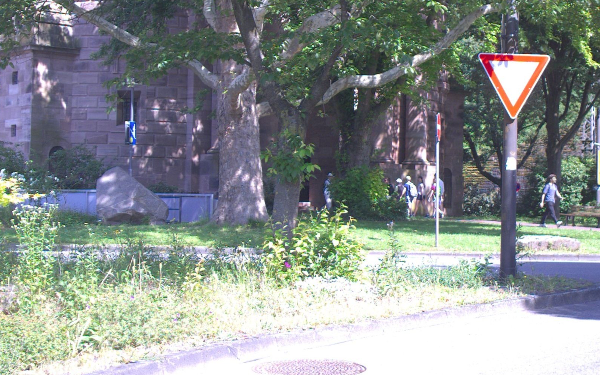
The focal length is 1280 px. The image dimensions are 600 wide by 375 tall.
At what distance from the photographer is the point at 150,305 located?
10.0 metres

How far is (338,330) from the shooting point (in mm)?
10893

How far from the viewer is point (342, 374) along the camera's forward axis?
9.41 m

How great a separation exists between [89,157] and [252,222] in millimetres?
17093

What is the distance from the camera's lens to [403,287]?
1289 cm

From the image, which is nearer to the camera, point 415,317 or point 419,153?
point 415,317

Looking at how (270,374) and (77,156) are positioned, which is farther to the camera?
(77,156)

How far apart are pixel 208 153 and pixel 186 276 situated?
37953 mm

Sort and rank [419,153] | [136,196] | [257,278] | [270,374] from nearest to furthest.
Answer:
1. [270,374]
2. [257,278]
3. [136,196]
4. [419,153]

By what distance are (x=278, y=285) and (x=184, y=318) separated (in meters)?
2.36

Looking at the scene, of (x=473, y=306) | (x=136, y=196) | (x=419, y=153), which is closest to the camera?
(x=473, y=306)

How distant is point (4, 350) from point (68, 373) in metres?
0.47

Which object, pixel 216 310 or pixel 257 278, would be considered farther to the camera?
pixel 257 278

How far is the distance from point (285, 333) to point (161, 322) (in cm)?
109

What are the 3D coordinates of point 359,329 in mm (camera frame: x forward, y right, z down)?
(10951, 505, 1205)

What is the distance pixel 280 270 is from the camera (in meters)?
12.9

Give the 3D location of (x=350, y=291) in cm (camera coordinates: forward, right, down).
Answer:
(1299, 51, 105)

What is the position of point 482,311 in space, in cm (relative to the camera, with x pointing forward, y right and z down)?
(1247, 177, 119)

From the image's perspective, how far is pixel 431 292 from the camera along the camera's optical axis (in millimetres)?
13236

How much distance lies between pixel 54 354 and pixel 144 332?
107 cm

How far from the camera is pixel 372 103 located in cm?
4287

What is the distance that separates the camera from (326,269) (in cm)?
1352

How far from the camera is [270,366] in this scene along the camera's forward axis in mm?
9757
